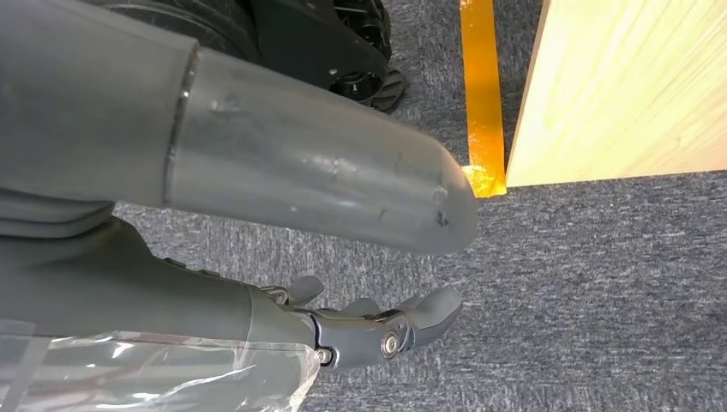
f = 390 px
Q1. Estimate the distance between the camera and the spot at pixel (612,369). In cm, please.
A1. 45.4 cm.

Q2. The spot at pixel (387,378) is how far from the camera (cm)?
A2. 52.2 cm.

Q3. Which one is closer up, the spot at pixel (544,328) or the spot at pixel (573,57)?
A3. The spot at pixel (573,57).

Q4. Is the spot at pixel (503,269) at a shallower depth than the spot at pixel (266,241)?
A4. Yes.

